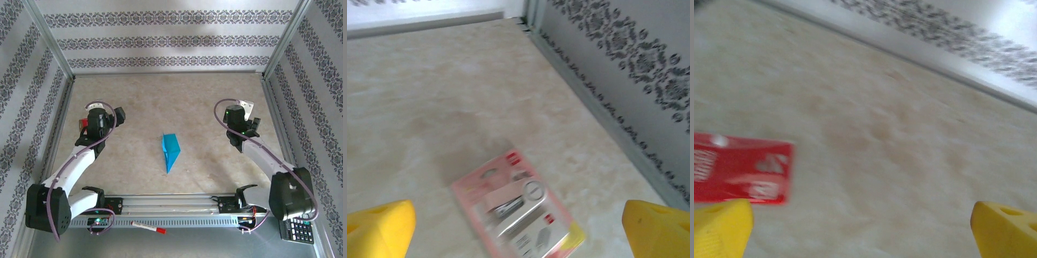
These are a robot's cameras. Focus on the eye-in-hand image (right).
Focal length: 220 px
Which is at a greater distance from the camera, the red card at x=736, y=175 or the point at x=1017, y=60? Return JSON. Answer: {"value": "point at x=1017, y=60"}
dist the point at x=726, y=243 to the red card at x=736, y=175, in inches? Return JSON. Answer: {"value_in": 7.3}
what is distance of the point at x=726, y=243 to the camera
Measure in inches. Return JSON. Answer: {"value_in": 3.0}
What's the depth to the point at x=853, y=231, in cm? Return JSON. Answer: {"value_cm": 25.1}
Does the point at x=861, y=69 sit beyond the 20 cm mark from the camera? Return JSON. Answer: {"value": true}
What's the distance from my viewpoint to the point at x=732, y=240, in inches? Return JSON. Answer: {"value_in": 3.1}
